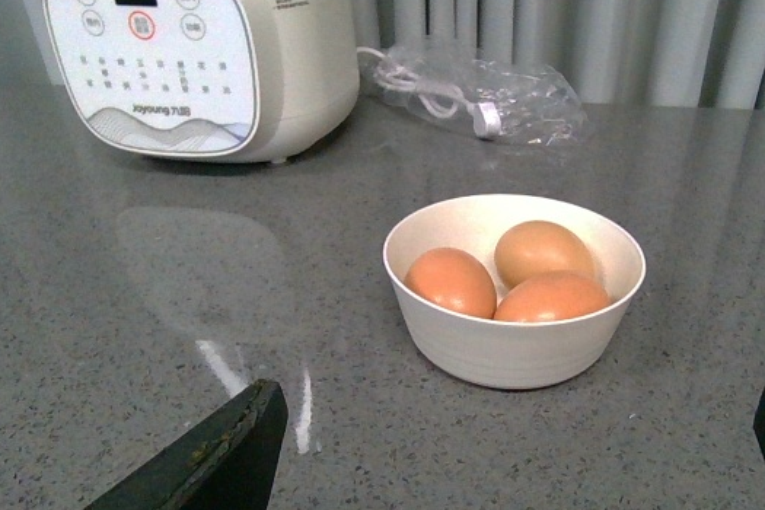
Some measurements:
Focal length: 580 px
Question: distance left right from fingers to the egg near x=448, y=276? A rough figure will do.
Answer: 15 millimeters left

Question: how far forward must the claw go to be level with the white bowl near x=493, y=354
A rough figure will do.
Answer: 106 millimeters

Question: how far forward must the claw go to be level with the egg near x=448, y=276
A rough figure will do.
Answer: 144 millimeters

